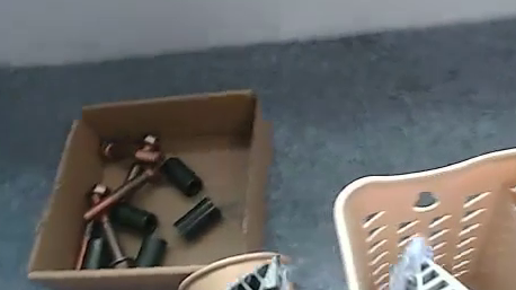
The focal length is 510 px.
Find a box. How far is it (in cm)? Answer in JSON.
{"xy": [216, 132], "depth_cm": 43.9}
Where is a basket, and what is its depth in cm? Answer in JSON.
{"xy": [464, 208], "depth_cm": 23.7}
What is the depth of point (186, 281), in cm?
31.1
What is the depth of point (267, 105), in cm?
45.5
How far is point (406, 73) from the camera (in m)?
0.445
